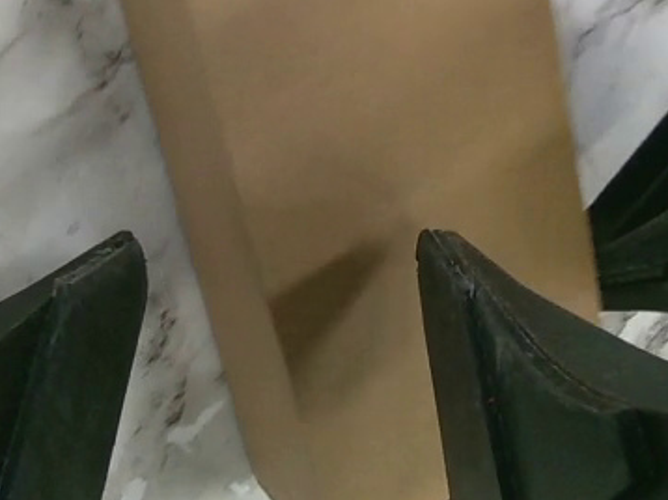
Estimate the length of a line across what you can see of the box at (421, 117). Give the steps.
Actual size ≈ 9.9 cm
Endpoints: (167, 159), (565, 94)
Size in pixels = √((565 − 167)² + (159 − 94)²) = 403 px
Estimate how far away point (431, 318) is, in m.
0.140
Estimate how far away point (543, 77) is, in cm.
17.8
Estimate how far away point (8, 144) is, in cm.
16.9
